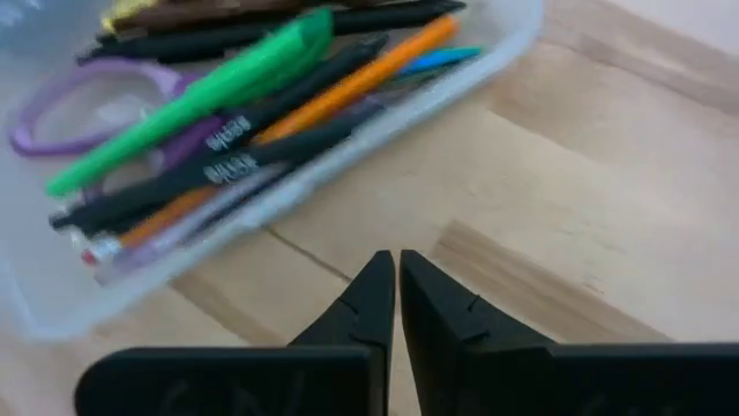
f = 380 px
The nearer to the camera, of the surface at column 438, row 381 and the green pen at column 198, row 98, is the surface at column 438, row 381.
